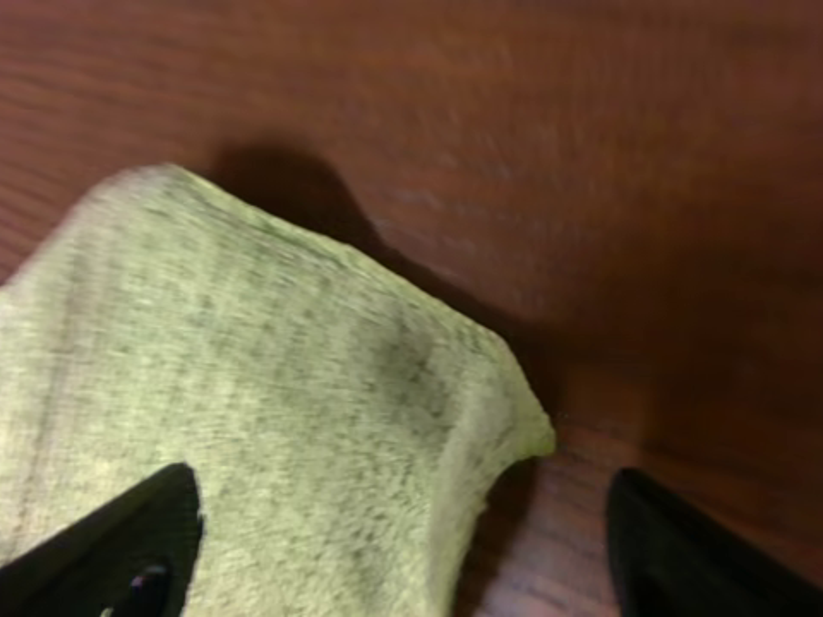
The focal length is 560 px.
By how much, and which way, is the green cloth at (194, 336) off to the side of the gripper, in metres? Left by 0.053 m.
Need depth of the green cloth from the camera. (Unit: metres) 0.145 m.
Estimate the vertical offset, in the gripper's frame, from the end-effector axis to the green cloth. (Unit: metres) Up by 0.004 m.
